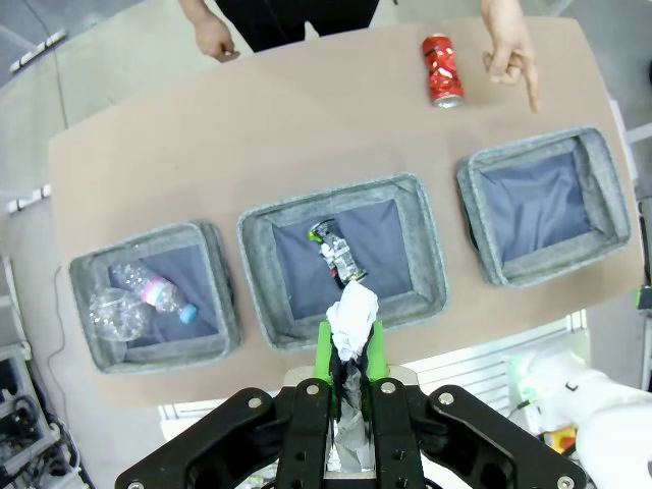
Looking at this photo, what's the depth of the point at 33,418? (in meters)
approximately 1.436m
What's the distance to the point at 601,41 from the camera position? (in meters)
approximately 1.435m
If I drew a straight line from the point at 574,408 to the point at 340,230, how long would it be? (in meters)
approximately 0.550m
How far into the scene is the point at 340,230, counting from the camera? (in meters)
approximately 0.592m
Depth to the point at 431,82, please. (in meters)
approximately 0.558m
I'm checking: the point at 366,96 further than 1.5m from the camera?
no
